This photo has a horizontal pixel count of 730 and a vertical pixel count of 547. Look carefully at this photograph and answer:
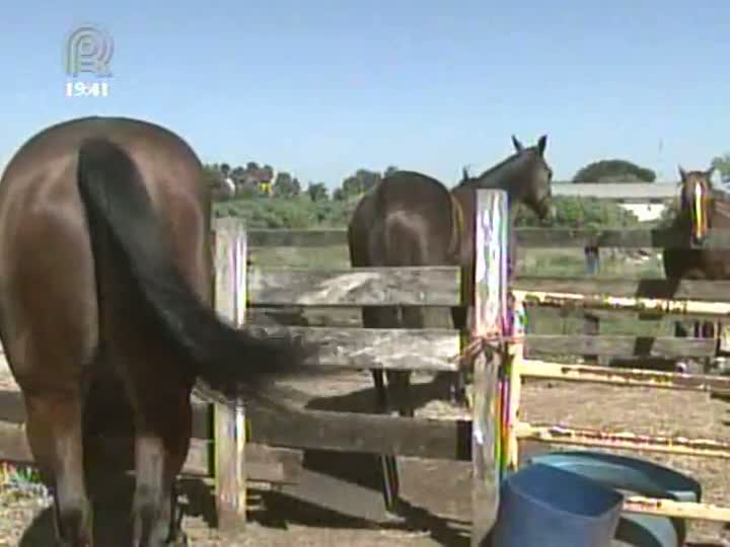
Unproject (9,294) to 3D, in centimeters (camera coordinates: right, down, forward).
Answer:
(-118, 7, 322)

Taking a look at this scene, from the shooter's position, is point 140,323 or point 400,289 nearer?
point 140,323

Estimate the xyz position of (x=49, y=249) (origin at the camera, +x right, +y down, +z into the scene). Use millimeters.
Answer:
(-1016, -77, 3131)

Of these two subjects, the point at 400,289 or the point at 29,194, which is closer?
the point at 29,194

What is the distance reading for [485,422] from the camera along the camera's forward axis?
4113mm

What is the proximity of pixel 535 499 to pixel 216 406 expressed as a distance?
170 centimetres

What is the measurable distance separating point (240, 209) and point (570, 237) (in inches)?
677

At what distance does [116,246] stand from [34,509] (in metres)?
2.44

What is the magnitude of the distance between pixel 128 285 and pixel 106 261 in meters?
0.14

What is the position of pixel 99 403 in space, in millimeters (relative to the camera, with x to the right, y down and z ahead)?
(-1128, 554, 4141)

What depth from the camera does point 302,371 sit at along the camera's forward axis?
2.95 meters

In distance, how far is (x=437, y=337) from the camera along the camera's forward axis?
4.31m

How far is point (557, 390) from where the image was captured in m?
8.49

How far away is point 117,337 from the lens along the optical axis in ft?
10.1

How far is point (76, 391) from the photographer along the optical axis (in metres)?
3.24

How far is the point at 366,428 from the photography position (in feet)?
14.5

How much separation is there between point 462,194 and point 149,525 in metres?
5.22

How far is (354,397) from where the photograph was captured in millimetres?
7840

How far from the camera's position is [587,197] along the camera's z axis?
53.4m

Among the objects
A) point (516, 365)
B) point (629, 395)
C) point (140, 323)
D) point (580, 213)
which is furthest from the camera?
point (580, 213)

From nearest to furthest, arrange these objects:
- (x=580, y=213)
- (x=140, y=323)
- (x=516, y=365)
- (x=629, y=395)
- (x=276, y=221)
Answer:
(x=140, y=323)
(x=516, y=365)
(x=629, y=395)
(x=276, y=221)
(x=580, y=213)

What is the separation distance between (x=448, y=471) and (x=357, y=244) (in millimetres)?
1791
